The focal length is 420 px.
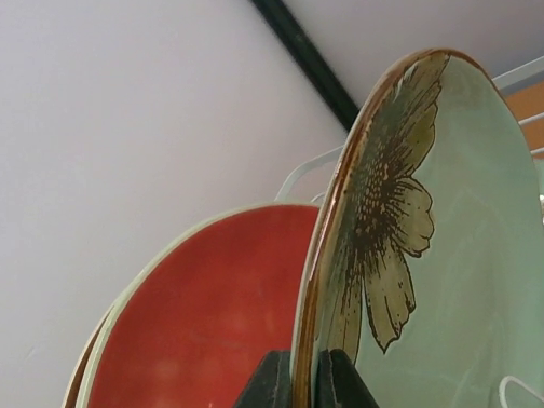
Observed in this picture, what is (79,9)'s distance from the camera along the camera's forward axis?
0.447 metres

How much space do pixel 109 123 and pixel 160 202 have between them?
0.303 feet

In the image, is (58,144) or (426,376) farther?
(58,144)

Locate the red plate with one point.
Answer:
[203, 330]

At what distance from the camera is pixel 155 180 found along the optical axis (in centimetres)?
45.5

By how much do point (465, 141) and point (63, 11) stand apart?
16.54 inches

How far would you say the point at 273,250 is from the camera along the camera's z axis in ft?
0.671

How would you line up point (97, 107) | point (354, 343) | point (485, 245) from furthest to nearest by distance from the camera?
point (97, 107) → point (485, 245) → point (354, 343)

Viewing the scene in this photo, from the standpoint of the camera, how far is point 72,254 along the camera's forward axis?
37.9 centimetres

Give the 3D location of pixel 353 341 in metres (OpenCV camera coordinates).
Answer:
(0.024, 0.041, 0.123)

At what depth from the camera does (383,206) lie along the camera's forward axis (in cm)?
14.1

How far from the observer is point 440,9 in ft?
1.775

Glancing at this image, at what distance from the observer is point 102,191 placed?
0.411m

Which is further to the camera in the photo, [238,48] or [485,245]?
[238,48]

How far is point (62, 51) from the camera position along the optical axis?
0.422m

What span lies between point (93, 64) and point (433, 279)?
40.7 cm

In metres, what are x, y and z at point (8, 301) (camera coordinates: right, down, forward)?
(-0.206, 0.077, 0.337)

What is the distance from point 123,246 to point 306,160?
0.313 meters
